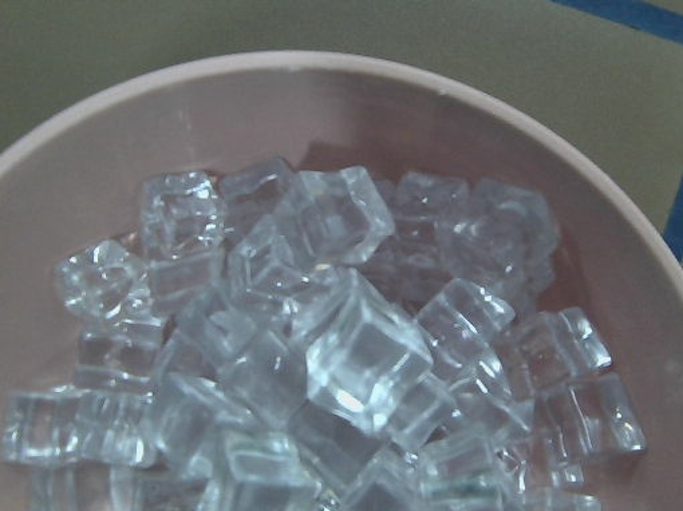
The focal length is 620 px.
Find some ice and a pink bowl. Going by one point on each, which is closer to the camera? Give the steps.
Ice: pixel (82, 499), depth ~ 18.4 cm
Pink bowl: pixel (318, 109), depth ~ 15.1 cm
Comparison: 15.1 < 18.4
Closer to the camera: pink bowl
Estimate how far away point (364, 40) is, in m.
0.225
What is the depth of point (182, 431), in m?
0.174
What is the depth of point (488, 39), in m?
0.226
